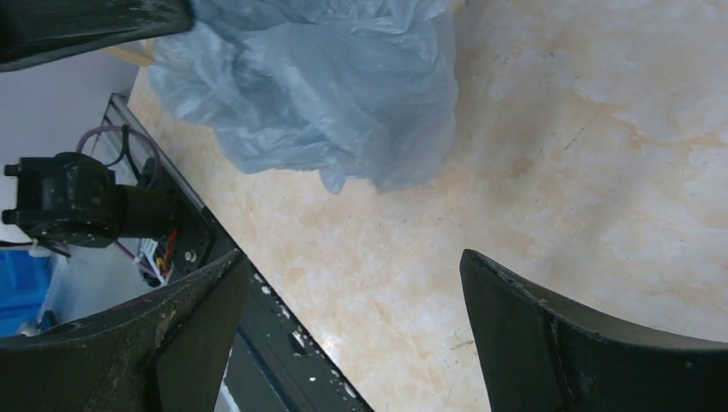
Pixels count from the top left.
the bag at pixel <326, 95> to point <398, 39> dist: 1.5 inches.
Euclidean distance point <41, 279> to point <534, 51>: 35.7 inches.
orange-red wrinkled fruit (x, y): No orange-red wrinkled fruit visible.
